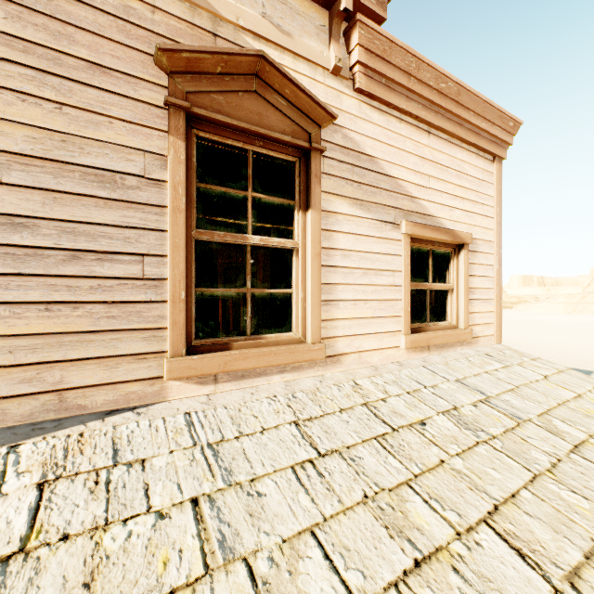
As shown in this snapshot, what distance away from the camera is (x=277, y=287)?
268 centimetres

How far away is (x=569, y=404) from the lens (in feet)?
8.82

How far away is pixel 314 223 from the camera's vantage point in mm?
2562

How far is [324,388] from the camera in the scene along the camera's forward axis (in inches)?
95.0

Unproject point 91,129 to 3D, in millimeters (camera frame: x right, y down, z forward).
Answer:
(-1224, -998, 1769)

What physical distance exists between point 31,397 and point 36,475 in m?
0.49

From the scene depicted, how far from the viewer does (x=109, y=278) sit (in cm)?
182

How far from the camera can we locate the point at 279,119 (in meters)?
2.41

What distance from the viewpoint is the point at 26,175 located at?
1.62m

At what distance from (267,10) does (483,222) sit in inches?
136

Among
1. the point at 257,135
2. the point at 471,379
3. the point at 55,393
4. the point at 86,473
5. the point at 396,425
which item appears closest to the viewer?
the point at 86,473

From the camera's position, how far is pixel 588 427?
7.70 feet

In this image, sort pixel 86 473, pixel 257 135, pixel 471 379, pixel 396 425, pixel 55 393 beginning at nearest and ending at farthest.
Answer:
pixel 86 473 → pixel 55 393 → pixel 396 425 → pixel 257 135 → pixel 471 379

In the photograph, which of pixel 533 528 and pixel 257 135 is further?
pixel 257 135

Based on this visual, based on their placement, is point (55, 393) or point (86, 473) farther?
point (55, 393)

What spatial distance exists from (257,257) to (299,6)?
7.51m

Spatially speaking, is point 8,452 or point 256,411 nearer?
point 8,452

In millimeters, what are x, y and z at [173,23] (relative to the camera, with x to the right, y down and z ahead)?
(-835, -1842, 2002)

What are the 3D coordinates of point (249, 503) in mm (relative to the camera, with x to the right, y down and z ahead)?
(-216, 934, 1344)

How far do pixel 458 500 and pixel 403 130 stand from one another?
331 cm

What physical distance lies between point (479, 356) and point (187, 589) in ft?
12.0

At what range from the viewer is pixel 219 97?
216cm

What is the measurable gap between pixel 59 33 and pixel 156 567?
2.68m
